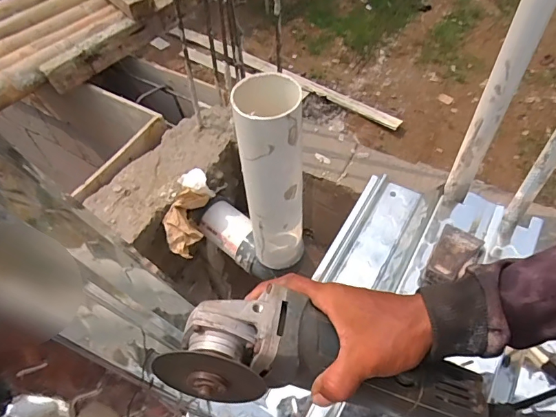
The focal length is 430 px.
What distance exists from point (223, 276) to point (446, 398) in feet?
2.549

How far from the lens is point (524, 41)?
44.6 centimetres

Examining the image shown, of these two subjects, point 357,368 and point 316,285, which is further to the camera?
point 316,285

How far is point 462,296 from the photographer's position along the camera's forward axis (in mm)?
323

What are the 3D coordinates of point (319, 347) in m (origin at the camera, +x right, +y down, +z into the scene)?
(0.032, 0.106, 0.331)

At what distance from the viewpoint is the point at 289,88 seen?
47.6 cm

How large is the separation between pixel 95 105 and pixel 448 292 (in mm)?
890

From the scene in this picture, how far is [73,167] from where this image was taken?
1420 mm

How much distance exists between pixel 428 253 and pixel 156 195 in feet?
1.447

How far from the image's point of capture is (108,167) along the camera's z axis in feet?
2.554

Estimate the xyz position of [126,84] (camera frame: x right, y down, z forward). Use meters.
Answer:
(-0.333, -0.271, 0.946)

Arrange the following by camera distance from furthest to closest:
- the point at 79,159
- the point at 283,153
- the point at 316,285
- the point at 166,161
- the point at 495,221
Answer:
the point at 79,159
the point at 166,161
the point at 495,221
the point at 283,153
the point at 316,285

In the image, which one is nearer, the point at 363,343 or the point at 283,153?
the point at 363,343

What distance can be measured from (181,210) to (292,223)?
0.225 m

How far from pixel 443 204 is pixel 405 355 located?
391 mm

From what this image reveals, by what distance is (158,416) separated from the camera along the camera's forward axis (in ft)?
1.139

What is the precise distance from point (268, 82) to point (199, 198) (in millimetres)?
312

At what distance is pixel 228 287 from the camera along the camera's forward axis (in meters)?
1.073

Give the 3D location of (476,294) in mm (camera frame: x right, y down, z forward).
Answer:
(148, 64, 321)

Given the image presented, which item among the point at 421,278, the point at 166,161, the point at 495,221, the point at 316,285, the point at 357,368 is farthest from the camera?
the point at 166,161

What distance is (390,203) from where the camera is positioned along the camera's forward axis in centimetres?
69.9

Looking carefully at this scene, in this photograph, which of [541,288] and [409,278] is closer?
[541,288]

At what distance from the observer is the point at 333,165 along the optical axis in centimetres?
74.2
